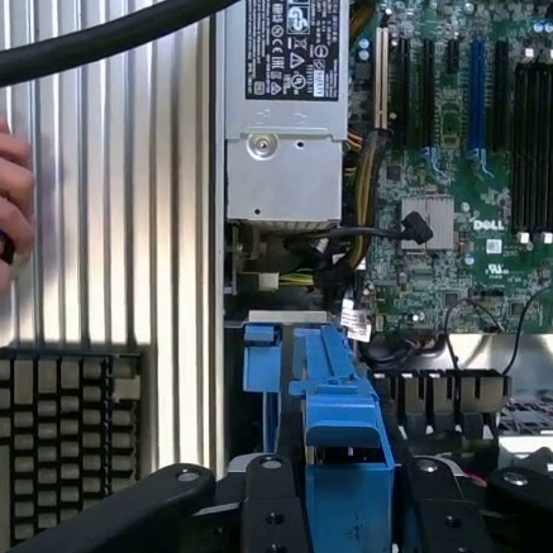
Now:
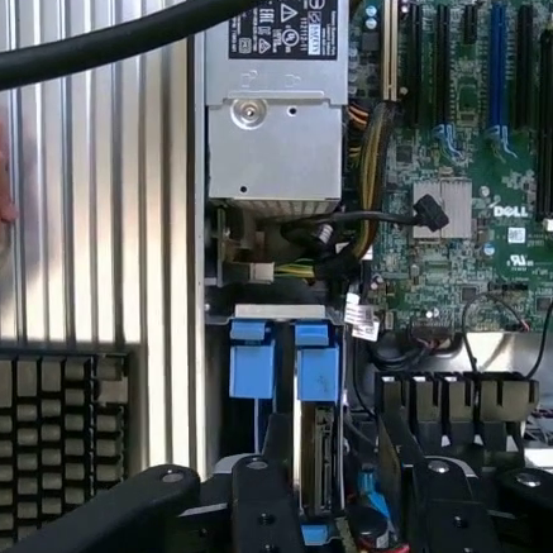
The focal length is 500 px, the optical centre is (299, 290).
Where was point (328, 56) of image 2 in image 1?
[330, 97]
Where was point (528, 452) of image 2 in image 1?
[502, 440]
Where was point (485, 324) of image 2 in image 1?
[465, 326]
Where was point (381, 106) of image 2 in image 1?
[374, 134]
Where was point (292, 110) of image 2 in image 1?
[300, 144]
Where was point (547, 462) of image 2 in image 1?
[518, 448]
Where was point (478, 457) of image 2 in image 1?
[457, 442]
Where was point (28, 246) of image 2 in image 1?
[46, 255]
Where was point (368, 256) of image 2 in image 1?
[362, 266]
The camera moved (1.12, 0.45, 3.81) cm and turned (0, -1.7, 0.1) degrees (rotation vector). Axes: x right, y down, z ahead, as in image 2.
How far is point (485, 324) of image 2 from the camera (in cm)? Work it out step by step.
Same point in image 1: (465, 326)
Lens distortion: small
Without the rotation = (465, 326) rotated by (0, 1.7, -0.1) degrees = (482, 326)
Disparity in x = 482 - 485 = -3 px, too small to triangulate
Depth by eye ~ 38.8 cm
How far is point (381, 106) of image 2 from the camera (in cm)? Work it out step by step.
Same point in image 1: (374, 134)
Lens distortion: small
Without the rotation = (374, 134) rotated by (0, 1.7, -0.1) degrees = (389, 133)
Disparity in y = 133 - 106 = 27 px
Pixels from centre = 133 - 290 = -157 px
Depth = (focal length * move down - pixels from centre * move ahead) / disparity = (500 * 0.45 - (-157) * 3.81) / 27 = (225 - (-598.17)) / 27 = 823.17 / 27 = 30.5 cm
